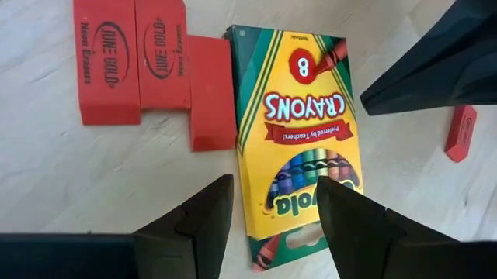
### Suppose a coordinate system puts the small red block at x=460, y=136 at a higher x than the red rectangular block at x=161, y=14. Toward which image side, right or left, does x increase?
Right.

### If they were exactly equal in size, which would fill more of the frame: the small red block at x=460, y=136 or the red rectangular block at x=161, y=14?
The red rectangular block.

### If the red rectangular block at x=161, y=14 and the small red block at x=460, y=136 traded places, would the red rectangular block at x=161, y=14 then be on the left or right of the small red block at x=460, y=136 in the photo?
Right.

